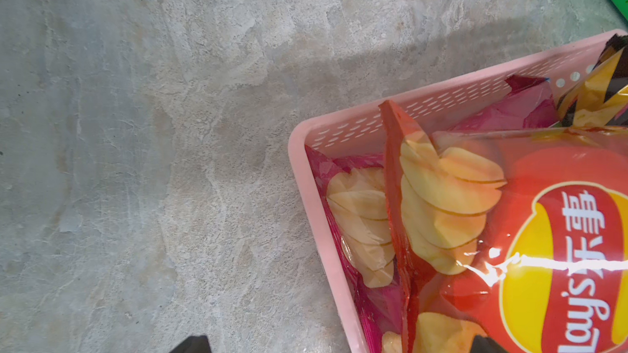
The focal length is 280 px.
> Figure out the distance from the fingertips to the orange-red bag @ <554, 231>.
approximately 98 millimetres
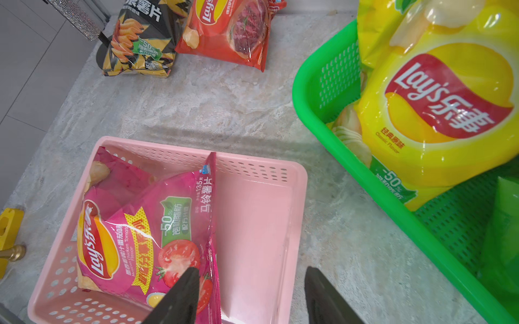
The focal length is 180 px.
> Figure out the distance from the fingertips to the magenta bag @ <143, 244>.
approximately 172 millimetres
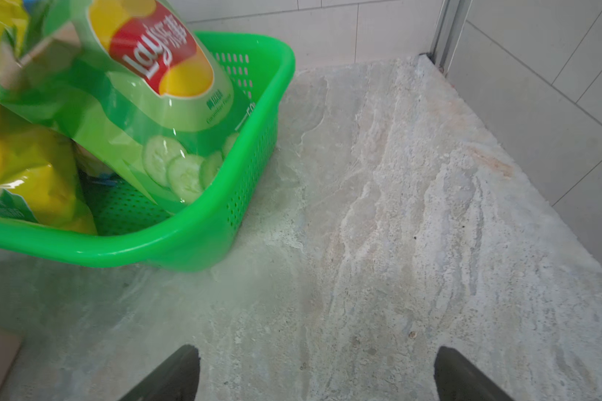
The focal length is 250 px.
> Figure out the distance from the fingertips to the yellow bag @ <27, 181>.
approximately 253 millimetres
